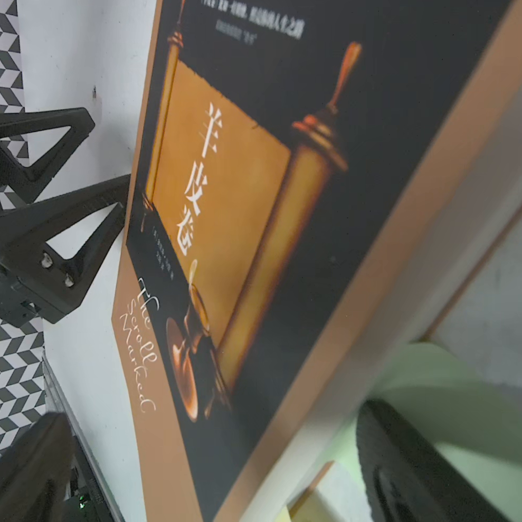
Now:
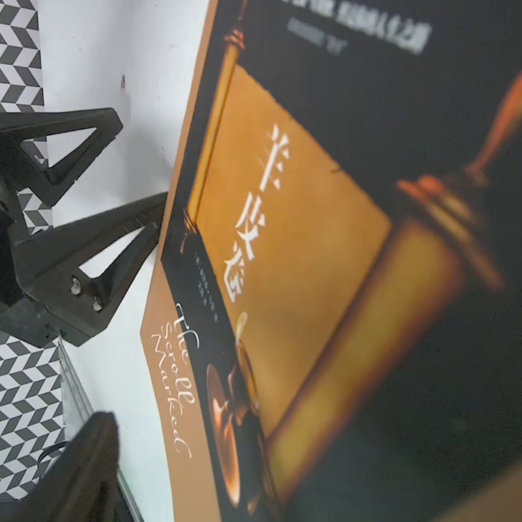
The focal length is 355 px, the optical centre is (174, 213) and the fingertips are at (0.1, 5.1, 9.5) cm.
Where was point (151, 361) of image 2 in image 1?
[120, 341]
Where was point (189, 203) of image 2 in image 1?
[147, 186]
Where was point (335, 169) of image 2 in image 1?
[254, 125]
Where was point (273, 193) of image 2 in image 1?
[212, 157]
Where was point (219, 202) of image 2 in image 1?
[171, 176]
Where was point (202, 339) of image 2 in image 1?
[162, 300]
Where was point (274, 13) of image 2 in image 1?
[205, 17]
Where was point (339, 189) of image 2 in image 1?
[258, 139]
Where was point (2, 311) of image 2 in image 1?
out of view
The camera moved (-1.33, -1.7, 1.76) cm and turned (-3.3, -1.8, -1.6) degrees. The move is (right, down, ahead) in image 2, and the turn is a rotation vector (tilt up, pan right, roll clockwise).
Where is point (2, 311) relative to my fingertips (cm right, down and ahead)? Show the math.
Match in image 1: out of view, so can't triangulate
Depth ≈ 15.2 cm
Right of the camera ≈ -7.4 cm
Down from the camera ≈ 3.9 cm
From the fingertips = (right, down, depth) − fingertips = (-7.4, 3.9, 15.2) − (0.1, 5.1, 9.5) = (-7.5, -1.2, 5.7) cm
If I closed now, would that point be between the fingertips? no
